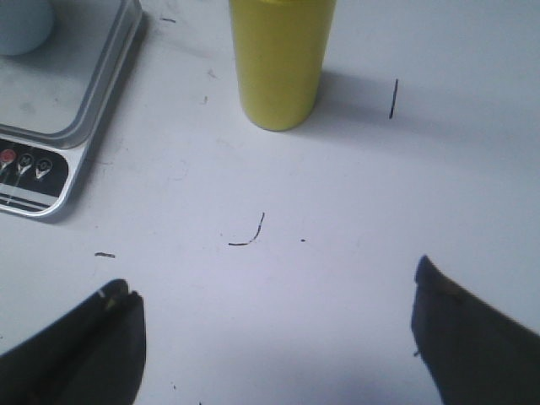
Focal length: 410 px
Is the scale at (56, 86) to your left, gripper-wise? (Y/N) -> Y.
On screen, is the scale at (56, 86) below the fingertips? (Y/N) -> N.
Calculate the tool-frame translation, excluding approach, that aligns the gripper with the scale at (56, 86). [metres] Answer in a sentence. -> The sideways and vertical offset from the gripper's axis to the scale at (56, 86) is 0.161 metres left and 0.036 metres up.
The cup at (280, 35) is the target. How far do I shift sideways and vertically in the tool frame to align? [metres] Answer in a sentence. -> The alignment correction needed for the cup at (280, 35) in the end effector's frame is 0.003 metres right and 0.071 metres up.
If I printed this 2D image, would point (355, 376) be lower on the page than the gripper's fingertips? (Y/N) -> Y.
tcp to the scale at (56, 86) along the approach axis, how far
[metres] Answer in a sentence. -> The forward offset of the scale at (56, 86) from the gripper's fingertips along the gripper's pointing direction is 0.220 metres.
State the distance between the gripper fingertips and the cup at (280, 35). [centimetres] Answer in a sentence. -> The cup at (280, 35) lies roughly 15.6 centimetres from the fingertips.
